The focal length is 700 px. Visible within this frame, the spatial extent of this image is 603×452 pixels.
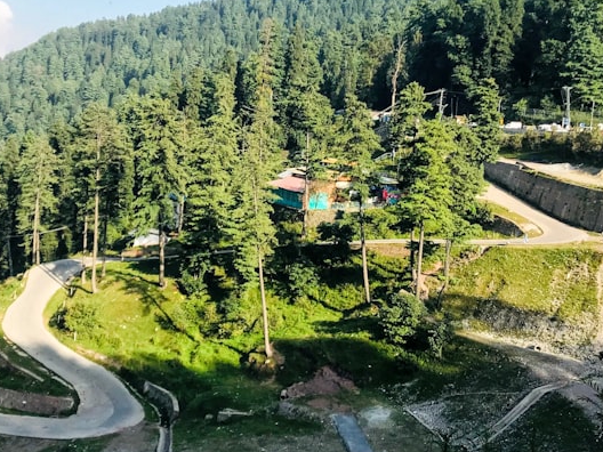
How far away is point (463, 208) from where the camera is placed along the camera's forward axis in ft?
146

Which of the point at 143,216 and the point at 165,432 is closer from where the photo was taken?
the point at 165,432

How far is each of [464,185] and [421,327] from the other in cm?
1198

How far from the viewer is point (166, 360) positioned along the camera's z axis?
3877cm

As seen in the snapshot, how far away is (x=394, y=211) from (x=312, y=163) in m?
12.7

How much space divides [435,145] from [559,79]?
48.1 m

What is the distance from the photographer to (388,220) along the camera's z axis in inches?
1611

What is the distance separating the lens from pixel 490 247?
44677 mm

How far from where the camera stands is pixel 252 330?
40.6 m

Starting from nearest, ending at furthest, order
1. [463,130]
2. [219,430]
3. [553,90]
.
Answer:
[219,430]
[463,130]
[553,90]

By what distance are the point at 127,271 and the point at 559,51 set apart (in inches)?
2213

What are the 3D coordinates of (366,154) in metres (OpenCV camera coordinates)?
(4.10, -4.58, 45.10)

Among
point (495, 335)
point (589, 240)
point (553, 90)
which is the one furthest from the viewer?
point (553, 90)

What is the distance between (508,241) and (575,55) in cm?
4026

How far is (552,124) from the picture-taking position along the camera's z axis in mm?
74053

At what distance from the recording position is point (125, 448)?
30.1 meters

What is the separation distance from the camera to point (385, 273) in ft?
148

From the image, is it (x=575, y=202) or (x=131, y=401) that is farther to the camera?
(x=575, y=202)

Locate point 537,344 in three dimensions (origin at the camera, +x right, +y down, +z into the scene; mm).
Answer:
(11894, 5978, 36244)

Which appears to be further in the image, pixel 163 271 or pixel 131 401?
pixel 163 271

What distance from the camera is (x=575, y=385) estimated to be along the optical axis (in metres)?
31.0

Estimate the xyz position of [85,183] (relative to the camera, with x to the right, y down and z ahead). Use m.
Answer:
(-16.03, -3.16, 50.94)

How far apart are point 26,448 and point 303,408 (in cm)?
1263
